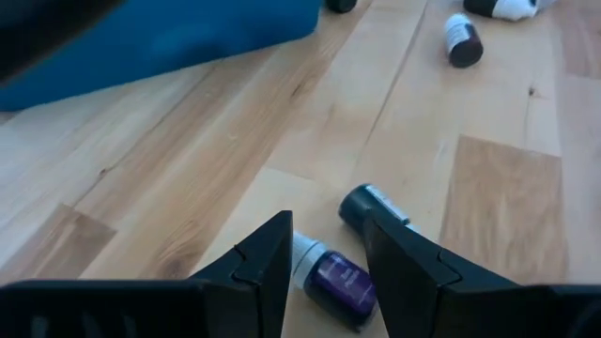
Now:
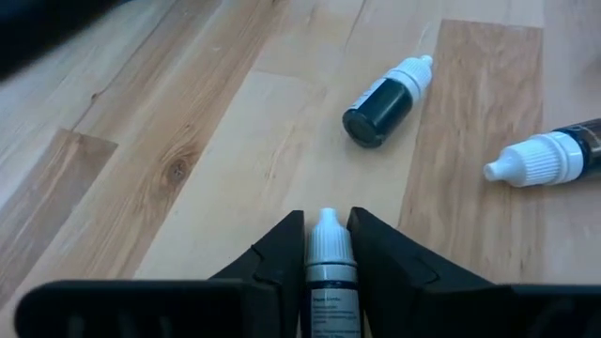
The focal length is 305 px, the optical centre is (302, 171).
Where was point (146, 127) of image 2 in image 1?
[150, 214]
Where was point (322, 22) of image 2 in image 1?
[340, 122]
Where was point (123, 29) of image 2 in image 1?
[143, 104]
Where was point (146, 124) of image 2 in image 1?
[149, 211]
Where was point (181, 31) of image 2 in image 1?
[200, 114]
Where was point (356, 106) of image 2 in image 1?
hidden
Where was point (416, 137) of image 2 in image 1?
hidden
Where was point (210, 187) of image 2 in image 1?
hidden
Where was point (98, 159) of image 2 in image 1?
[93, 244]
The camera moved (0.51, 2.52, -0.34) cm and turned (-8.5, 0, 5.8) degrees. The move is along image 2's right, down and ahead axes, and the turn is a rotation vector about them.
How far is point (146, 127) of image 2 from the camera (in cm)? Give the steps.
Same point in image 1: (150, 214)
Lens distortion: small
Without the rotation = (150, 214) rotated by (8.5, 0, -5.8) degrees = (155, 183)
Disparity in y = 183 − 127 = 56 px
Pixels from centre = 183 − 171 = 12 px
Depth = (focal length × move down − pixels from centre × move ahead) / disparity = (305 × 2.52 − 12 × (-0.34)) / 56 = (768.6 − (-4.08)) / 56 = 772.68 / 56 = 13.8 cm
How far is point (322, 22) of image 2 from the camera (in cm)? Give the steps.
Same point in image 1: (340, 122)
Lens distortion: small
Without the rotation = (340, 122) rotated by (8.5, 0, -5.8) degrees = (334, 70)
Disparity in y = 70 − 22 = 48 px
Pixels from centre = 70 − 171 = -101 px
Depth = (focal length × move down − pixels from centre × move ahead) / disparity = (305 × 2.52 − (-101) × (-0.34)) / 48 = (768.6 − 34.34) / 48 = 734.26 / 48 = 15.3 cm
